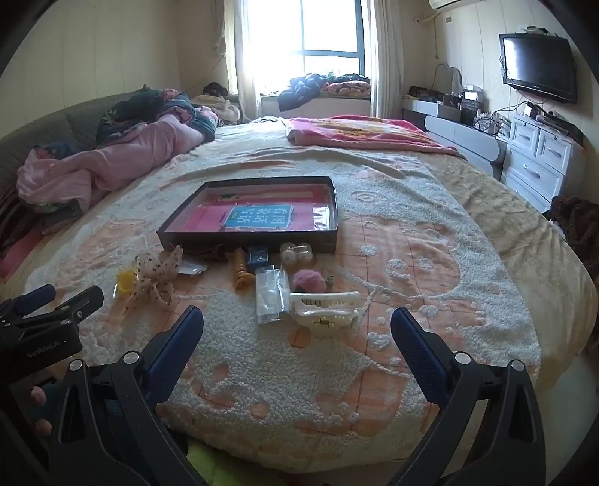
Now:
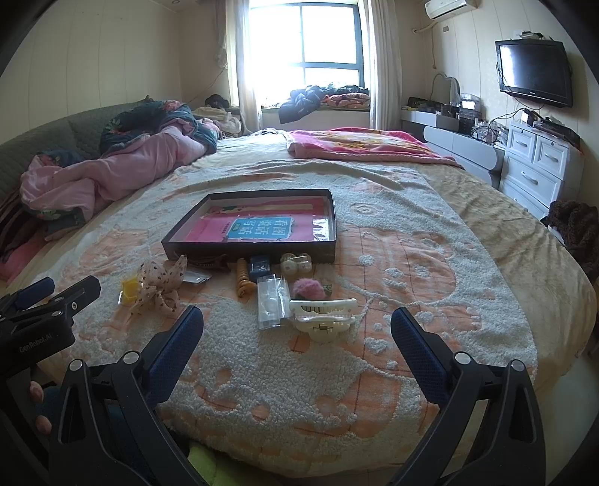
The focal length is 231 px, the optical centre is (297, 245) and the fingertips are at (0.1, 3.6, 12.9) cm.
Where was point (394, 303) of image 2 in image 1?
[397, 295]
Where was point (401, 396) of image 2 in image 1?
[404, 394]
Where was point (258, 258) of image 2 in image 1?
[257, 248]
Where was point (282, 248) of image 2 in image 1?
[282, 238]
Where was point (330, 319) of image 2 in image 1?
[332, 313]
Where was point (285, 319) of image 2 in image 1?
[285, 313]
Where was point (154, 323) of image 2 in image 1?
[149, 317]
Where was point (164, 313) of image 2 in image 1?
[160, 306]
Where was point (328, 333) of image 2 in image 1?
[329, 327]
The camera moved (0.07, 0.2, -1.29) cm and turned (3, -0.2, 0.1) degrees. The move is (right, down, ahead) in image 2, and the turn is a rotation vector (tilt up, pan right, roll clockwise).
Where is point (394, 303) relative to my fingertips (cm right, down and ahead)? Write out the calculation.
Same point in image 1: (397, 295)
Lens distortion: small
Corrected for the turn = (397, 295) rotated by (-3, 0.2, -0.1) degrees = (399, 308)
Disparity in x = 399 − 394 = 5 px, too small to triangulate
Estimated depth ≈ 27.0 cm
Right of the camera ≈ 12.4 cm
Down from the camera ≈ 7.4 cm
Offset = (right, down, depth) − fingertips = (12.4, 7.4, 27.0) − (0.1, 3.6, 12.9) = (12.3, 3.8, 14.1) cm
Between the fingers? no
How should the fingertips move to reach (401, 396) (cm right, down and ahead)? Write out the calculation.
Same point in image 1: (404, 394)
Lens distortion: significant, but it mostly cancels in the depth
Corrected for the turn = (404, 394) rotated by (-3, 0.2, -0.1) degrees = (409, 412)
Disparity in y = 412 − 396 = 16 px
Pixels from centre = 412 − 245 = 167 px
Depth = (focal length × move down − pixels from centre × move ahead) / disparity = (231 × 0.2 − 167 × (-1.29)) / 16 = (46.2 − (-215.43)) / 16 = 261.63 / 16 = 16.4 cm
Right of the camera ≈ 9.7 cm
Down from the camera ≈ 14.0 cm
Offset = (right, down, depth) − fingertips = (9.7, 14.0, 16.4) − (0.1, 3.6, 12.9) = (9.6, 10.4, 3.5) cm
Between the fingers? no
